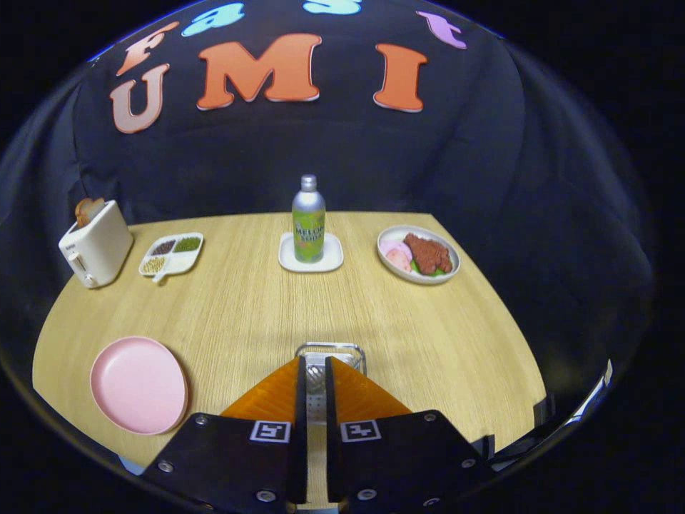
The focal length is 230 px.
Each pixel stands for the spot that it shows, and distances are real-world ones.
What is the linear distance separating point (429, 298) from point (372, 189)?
0.45 metres

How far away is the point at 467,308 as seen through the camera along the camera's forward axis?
0.41 m

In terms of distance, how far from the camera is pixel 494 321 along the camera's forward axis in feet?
1.28

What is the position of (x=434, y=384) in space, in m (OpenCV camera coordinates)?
(0.147, 0.217, 0.285)

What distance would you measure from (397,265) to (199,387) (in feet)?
1.44

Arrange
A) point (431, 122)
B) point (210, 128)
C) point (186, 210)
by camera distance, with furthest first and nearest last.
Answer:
point (186, 210), point (431, 122), point (210, 128)

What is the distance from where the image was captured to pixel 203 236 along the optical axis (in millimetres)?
540

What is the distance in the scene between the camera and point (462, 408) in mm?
245

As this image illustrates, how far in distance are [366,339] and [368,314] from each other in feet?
0.18

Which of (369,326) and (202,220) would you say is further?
(202,220)

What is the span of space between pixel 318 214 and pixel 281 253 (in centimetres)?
14.8

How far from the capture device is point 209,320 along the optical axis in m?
0.34

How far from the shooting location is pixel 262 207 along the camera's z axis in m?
0.72

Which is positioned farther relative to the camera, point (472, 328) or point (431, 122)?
point (431, 122)

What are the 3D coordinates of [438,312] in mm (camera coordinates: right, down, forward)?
(183, 115, 402)

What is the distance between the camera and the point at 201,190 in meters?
0.64

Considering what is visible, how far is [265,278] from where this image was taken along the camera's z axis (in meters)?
0.44
